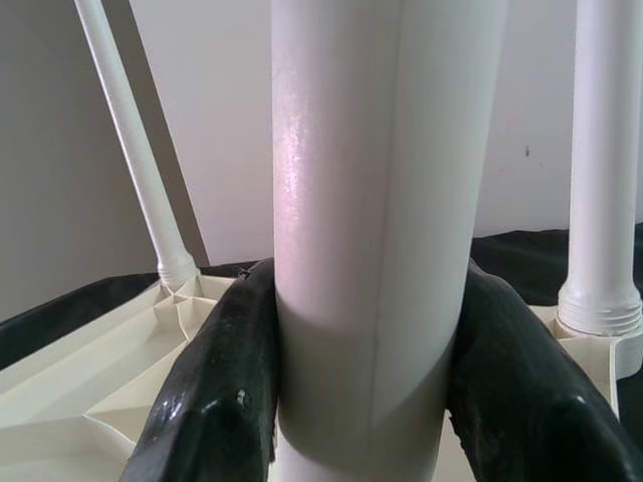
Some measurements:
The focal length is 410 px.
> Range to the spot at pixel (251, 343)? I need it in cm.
6.3
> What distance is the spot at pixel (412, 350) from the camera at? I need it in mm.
65
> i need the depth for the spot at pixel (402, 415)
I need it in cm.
6.8
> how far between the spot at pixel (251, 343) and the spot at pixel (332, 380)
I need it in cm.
1.5
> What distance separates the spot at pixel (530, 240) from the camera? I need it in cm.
48.7
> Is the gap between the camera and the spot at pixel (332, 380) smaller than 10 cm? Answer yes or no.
Yes.
